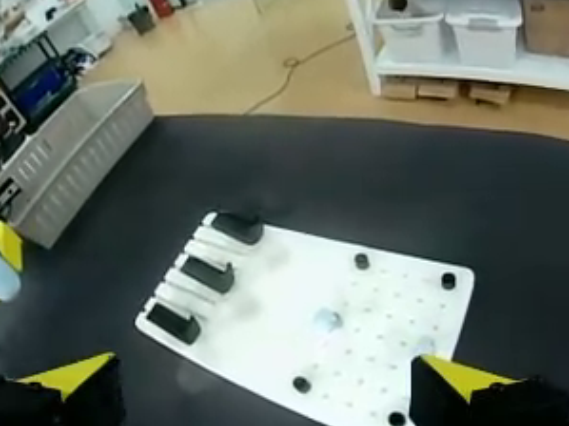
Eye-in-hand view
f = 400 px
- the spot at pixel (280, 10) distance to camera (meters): 2.94
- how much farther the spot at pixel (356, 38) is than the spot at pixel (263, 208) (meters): 1.80
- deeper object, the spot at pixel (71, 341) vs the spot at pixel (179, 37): spot at pixel (179, 37)
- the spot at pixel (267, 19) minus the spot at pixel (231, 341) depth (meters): 2.55
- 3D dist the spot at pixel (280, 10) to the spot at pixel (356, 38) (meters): 1.01
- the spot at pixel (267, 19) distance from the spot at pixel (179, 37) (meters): 0.92
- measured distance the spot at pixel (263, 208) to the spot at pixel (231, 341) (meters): 0.16
